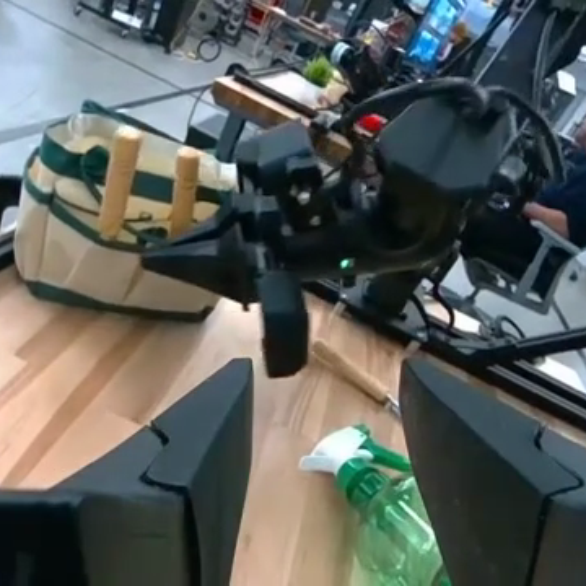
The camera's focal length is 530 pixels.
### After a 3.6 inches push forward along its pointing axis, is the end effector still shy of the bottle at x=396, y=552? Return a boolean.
True

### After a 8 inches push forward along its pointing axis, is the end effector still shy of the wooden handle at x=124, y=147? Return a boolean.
True

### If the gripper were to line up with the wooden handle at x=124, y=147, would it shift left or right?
Left

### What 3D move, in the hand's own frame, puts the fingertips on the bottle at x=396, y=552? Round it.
0.07 meters right, 0.22 meters down, 0.17 meters forward

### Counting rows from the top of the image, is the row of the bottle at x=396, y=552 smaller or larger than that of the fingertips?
Larger

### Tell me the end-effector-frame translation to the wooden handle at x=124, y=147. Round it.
0.13 meters left, 0.03 meters up, 0.31 meters forward

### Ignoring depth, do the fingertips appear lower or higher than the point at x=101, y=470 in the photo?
Higher

